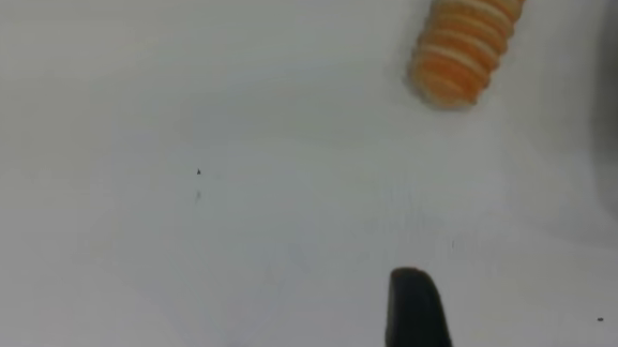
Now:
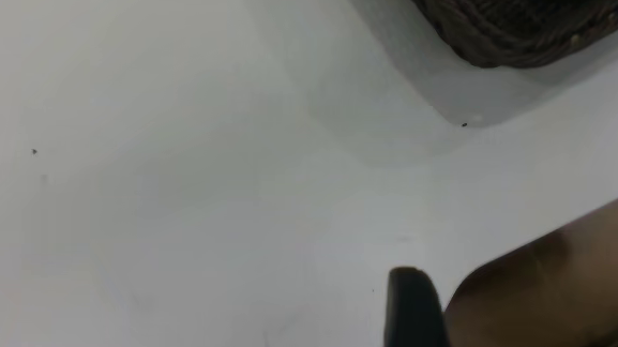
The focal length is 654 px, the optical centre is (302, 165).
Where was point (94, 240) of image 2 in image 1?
[217, 271]
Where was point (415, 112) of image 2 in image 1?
[556, 285]
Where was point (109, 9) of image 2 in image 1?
[313, 70]
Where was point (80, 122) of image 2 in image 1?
[247, 160]
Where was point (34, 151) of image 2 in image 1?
[199, 169]
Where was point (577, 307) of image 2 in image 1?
out of view
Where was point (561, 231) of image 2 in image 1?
out of view
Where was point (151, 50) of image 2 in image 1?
[334, 122]
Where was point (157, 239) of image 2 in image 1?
[272, 295]
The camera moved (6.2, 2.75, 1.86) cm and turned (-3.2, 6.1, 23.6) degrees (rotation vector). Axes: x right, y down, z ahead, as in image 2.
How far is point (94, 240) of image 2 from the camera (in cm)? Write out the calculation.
In image 1: (217, 271)
Lens distortion: small
Corrected for the turn = (217, 271) rotated by (3.2, -6.1, -23.6) degrees = (191, 276)
Disparity in x = 191 - 94 = 97 px
Pixels from centre = 191 - 302 = -111 px
Depth = (focal length · move right - pixels from centre · move ahead) / disparity = (654 · 6.2 - (-111) · 1.86) / 97 = (4054.8 - (-206.46)) / 97 = 4261.26 / 97 = 43.9 cm
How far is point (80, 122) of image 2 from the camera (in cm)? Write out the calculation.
In image 1: (247, 160)
Lens distortion: small
Corrected for the turn = (247, 160) rotated by (3.2, -6.1, -23.6) degrees = (173, 161)
Disparity in x = 173 - 80 = 93 px
Pixels from centre = 173 - 302 = -129 px
Depth = (focal length · move right - pixels from centre · move ahead) / disparity = (654 · 6.2 - (-129) · 1.86) / 93 = (4054.8 - (-239.94)) / 93 = 4294.74 / 93 = 46.2 cm
